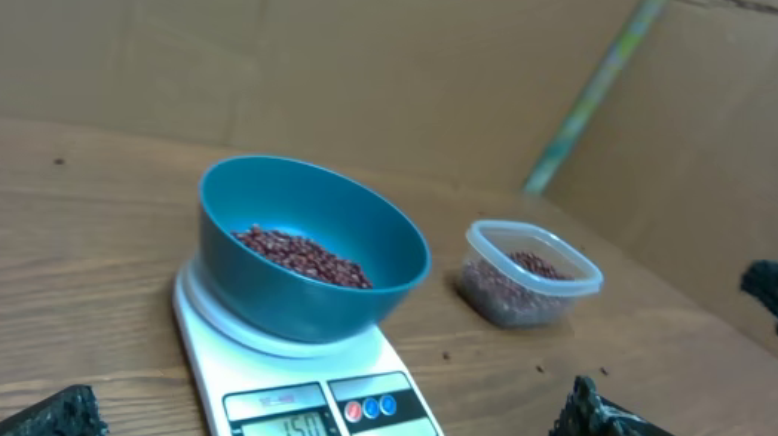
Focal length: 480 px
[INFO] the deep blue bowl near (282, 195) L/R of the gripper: left
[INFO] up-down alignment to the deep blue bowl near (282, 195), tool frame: down: 7.1 cm
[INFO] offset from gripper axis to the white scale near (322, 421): left: 0.9 cm, down: 15.8 cm
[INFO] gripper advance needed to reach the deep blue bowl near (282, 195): 31.5 cm
